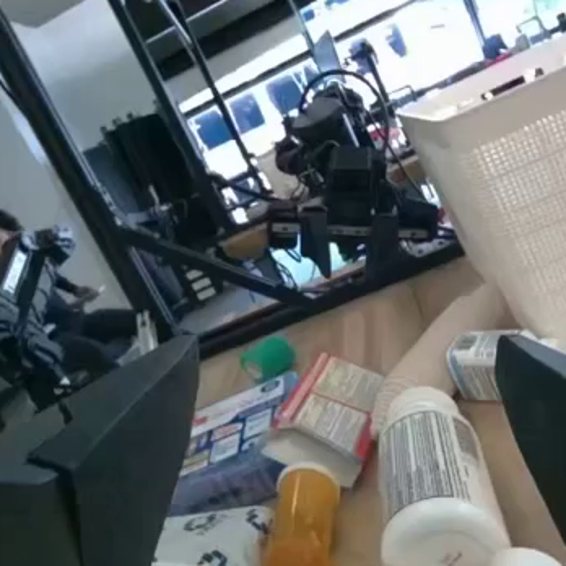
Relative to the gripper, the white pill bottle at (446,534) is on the right.
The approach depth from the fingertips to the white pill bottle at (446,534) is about 8.9 cm.
